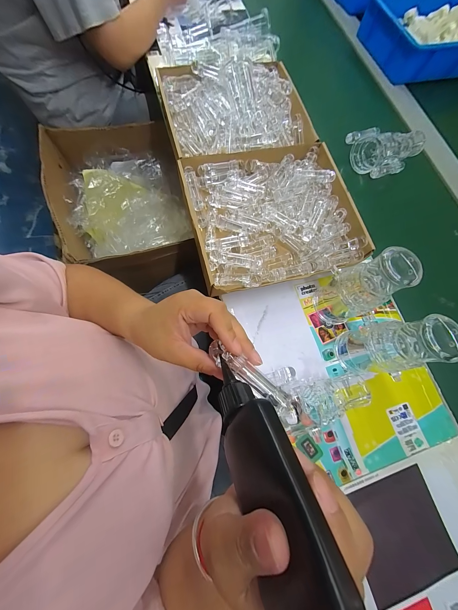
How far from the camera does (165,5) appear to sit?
2.134 ft

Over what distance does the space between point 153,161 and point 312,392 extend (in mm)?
760

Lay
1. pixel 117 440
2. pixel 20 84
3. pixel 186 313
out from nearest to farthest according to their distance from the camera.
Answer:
pixel 186 313 < pixel 117 440 < pixel 20 84

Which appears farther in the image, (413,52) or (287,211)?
(413,52)

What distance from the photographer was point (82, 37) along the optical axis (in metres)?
0.521

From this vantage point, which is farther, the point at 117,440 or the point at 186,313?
the point at 117,440

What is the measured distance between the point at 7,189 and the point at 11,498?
1790 millimetres

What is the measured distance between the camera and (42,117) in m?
0.682

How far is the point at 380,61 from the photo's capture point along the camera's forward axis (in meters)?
0.711

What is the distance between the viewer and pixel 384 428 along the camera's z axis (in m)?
0.396

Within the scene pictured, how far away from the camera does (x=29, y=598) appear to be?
145 mm

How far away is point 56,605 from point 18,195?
70.33 inches

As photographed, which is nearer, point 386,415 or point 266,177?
point 386,415

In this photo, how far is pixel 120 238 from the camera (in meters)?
0.705

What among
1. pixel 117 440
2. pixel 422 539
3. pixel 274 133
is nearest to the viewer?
pixel 117 440

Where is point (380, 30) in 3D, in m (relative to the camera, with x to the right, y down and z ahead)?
(0.439, -0.799, 0.678)

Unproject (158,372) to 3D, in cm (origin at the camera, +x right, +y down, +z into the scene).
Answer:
(-12.3, 11.8, 40.8)

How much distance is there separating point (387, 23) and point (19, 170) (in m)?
1.818

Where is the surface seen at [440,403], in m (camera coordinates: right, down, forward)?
(0.378, 0.176, 0.416)

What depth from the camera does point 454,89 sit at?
0.818 m

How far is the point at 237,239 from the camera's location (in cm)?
42.6

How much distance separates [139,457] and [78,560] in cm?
7.4

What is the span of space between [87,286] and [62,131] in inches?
24.89
